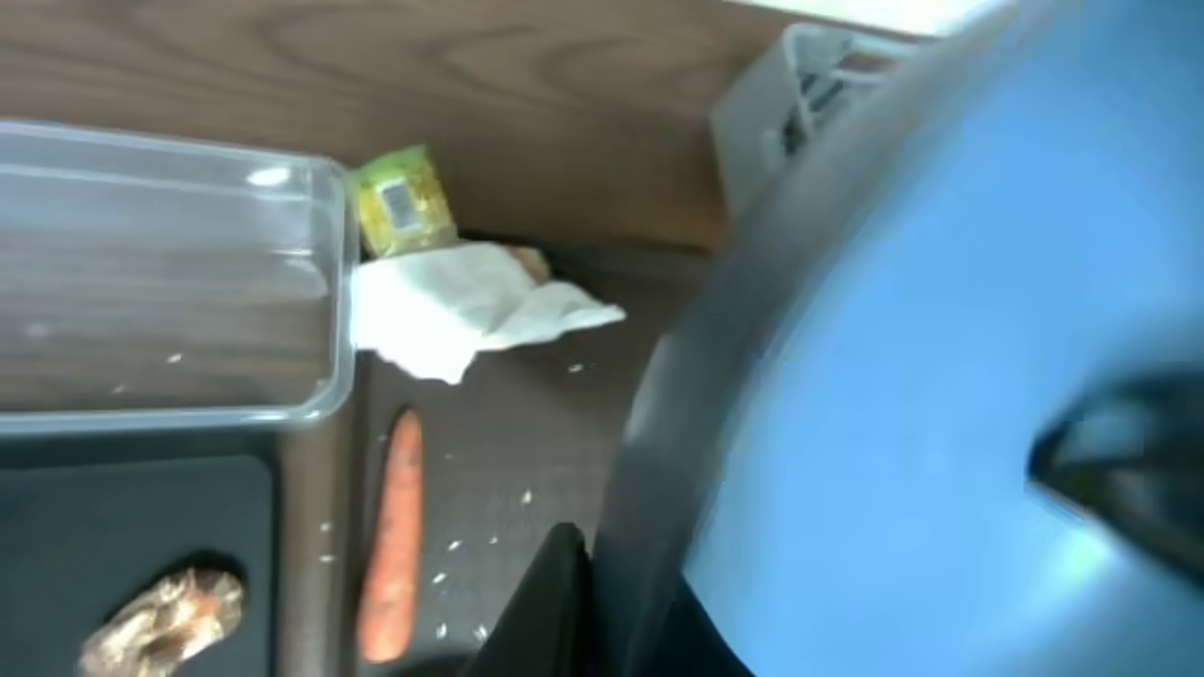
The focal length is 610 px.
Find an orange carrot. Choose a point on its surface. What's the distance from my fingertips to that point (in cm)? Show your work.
Where the fingertips would meet: at (600, 555), depth ~ 9.5 cm
Orange carrot: at (392, 536), depth ~ 33.7 cm
Ahead = object depth - fingertip depth = 33.7 - 9.5 = 24.2 cm
Right of the fingertips ~ -11.8 cm
Down from the fingertips ~ 7.6 cm
Straight-line distance = sqrt(ahead**2 + right**2 + down**2) = sqrt(24.2**2 + (-11.8)**2 + 7.6**2) = 28.0 cm
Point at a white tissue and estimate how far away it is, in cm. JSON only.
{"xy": [473, 311], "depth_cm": 37.5}
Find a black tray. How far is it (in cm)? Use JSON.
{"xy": [113, 527], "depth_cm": 31.0}
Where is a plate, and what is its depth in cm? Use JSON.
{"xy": [903, 378], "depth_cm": 12.1}
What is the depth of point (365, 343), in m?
0.36
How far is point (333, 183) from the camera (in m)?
0.31
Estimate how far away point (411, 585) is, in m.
0.33
